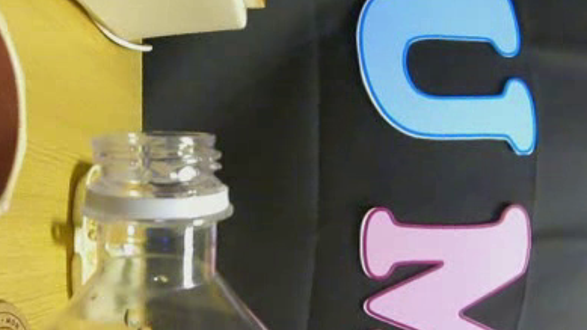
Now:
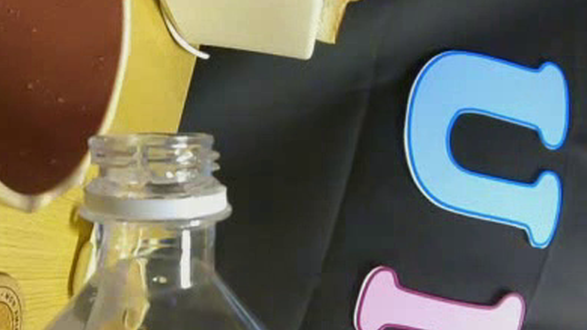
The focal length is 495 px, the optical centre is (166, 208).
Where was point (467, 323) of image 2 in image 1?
[475, 245]
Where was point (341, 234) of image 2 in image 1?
[327, 185]
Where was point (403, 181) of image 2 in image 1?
[374, 120]
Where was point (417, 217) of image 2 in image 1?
[397, 152]
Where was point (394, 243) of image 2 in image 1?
[382, 182]
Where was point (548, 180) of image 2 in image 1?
[515, 87]
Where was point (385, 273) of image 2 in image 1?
[380, 213]
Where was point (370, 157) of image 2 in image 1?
[335, 104]
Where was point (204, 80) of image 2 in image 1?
[155, 70]
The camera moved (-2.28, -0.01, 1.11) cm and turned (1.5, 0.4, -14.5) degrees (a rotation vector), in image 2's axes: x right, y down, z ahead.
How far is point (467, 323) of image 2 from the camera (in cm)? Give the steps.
In image 1: (475, 245)
Lens distortion: too large to triangulate
Estimated depth ≈ 63.4 cm
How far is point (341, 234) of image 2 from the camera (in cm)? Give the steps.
In image 1: (327, 185)
Lens distortion: too large to triangulate
Estimated depth ≈ 67.8 cm
